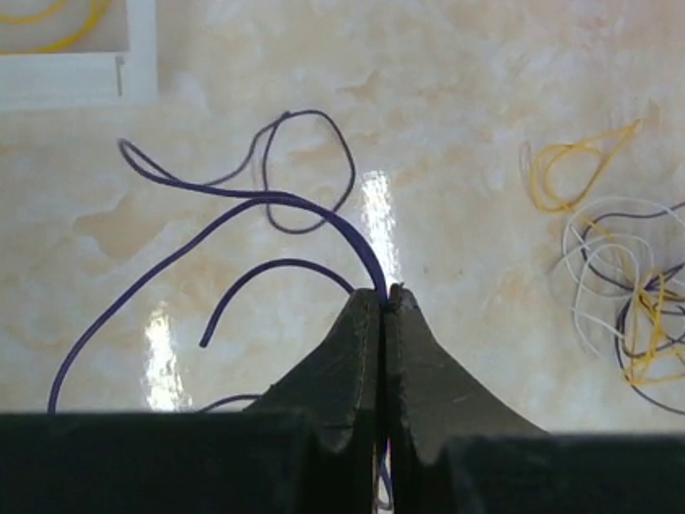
How much distance separates the camera from the spot at pixel [443, 397]? (Unit: m)
0.084 m
Tell which is farther away: the spot at pixel [391, 60] or the spot at pixel [78, 65].
the spot at pixel [391, 60]
How far does the camera sit from the spot at pixel [181, 287]? (Unit: m)
0.333 m
